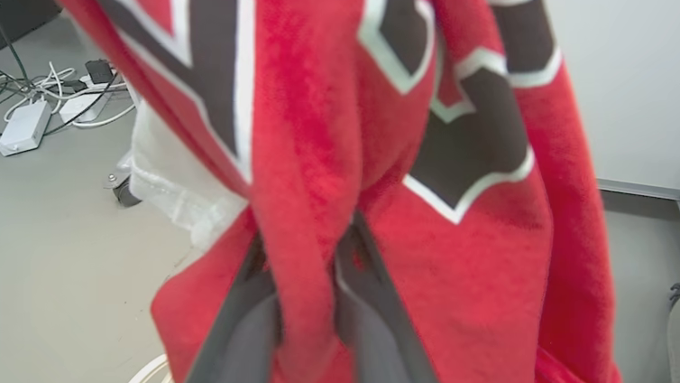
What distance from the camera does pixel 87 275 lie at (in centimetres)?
73.3

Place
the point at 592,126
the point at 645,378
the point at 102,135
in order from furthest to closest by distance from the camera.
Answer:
the point at 102,135
the point at 592,126
the point at 645,378

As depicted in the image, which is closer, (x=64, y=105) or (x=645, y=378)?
(x=645, y=378)

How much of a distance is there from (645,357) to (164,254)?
724mm

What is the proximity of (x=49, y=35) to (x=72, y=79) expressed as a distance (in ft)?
2.013

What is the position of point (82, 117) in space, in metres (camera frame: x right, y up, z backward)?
(-0.691, 0.198, -1.139)

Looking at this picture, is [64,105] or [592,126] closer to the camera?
[592,126]

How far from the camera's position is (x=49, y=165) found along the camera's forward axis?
0.991 meters

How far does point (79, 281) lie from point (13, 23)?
4.814 ft

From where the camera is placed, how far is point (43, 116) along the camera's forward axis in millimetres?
1124

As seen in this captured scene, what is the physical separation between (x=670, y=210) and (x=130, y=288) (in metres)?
0.893

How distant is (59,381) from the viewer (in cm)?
59.3

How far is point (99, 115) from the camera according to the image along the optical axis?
1140mm

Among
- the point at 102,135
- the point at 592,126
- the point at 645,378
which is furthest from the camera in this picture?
the point at 102,135

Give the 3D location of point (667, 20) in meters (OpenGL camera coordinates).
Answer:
(0.383, 0.200, -0.519)

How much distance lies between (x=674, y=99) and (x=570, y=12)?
18.3 cm

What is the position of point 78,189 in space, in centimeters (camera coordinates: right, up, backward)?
(-56.6, 0.5, -91.8)

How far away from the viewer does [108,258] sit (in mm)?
757

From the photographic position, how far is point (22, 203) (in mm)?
899

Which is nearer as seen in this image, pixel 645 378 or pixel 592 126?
pixel 645 378

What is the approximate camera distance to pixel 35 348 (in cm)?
63.6

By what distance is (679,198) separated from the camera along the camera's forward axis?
0.669 meters

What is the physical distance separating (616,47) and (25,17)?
202.6cm
